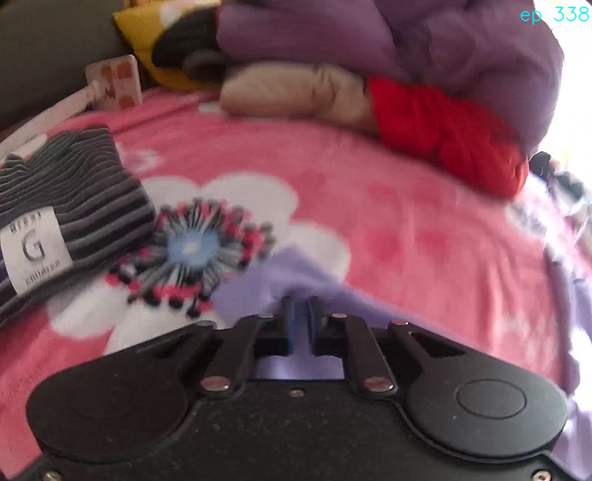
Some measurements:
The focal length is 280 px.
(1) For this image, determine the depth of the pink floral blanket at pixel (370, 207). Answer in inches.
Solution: 11.1
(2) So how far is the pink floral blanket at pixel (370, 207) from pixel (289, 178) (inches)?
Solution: 3.6
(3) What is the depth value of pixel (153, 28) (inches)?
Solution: 17.4
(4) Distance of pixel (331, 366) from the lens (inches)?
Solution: 5.0
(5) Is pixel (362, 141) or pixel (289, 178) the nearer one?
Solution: pixel (289, 178)
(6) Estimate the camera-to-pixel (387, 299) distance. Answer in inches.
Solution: 7.6
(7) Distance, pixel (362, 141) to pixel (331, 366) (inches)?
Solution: 15.2
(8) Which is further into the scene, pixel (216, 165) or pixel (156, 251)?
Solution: pixel (216, 165)
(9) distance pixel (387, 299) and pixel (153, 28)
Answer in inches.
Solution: 28.4
